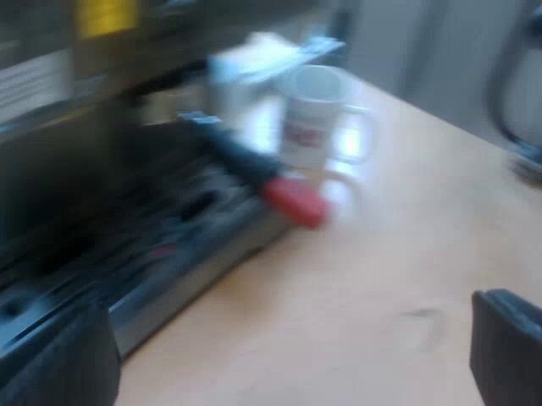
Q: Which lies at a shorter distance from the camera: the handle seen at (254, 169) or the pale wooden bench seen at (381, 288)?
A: The handle.
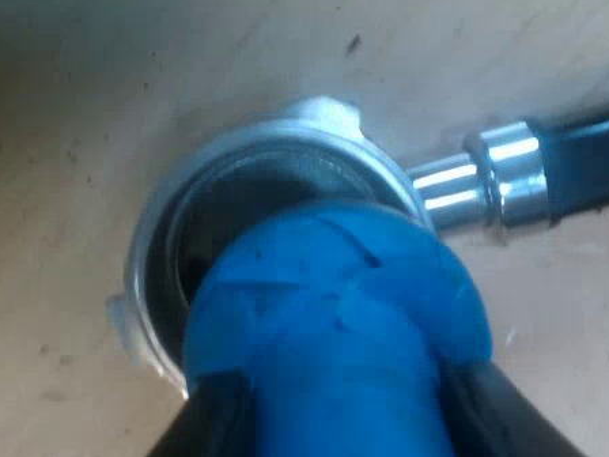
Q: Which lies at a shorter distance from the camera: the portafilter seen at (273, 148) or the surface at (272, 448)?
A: The surface at (272, 448).
